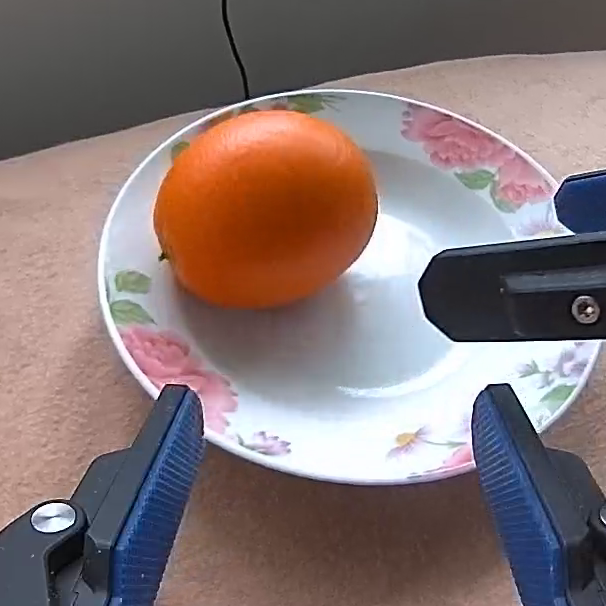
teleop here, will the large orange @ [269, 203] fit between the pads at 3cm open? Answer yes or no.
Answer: no
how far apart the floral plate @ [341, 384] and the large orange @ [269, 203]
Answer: Around 6.5cm, point to point.
